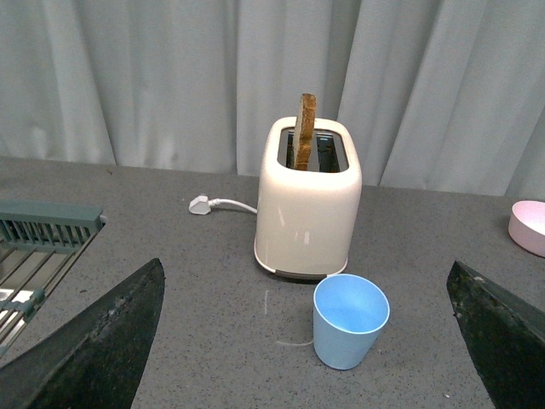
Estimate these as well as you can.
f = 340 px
Depth reading at point (410, 206)? No need to be exact.
=> 66 cm
Checking: how far is the grey rack located at (38, 247) from my camera right now? No need to be exact.
=> 60 cm
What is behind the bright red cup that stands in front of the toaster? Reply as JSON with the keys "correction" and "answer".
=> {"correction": "The cup in front of the toaster is light blue, not bright red.", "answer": "The toaster is behind the light blue cup."}
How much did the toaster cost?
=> The photo can't show what the toaster cost, so I can't tell.
what depth is point (278, 105) at
No need to be exact.
=> 65 cm
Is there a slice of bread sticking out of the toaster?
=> Yes, a slice of bread is sticking out of the top of the toaster.
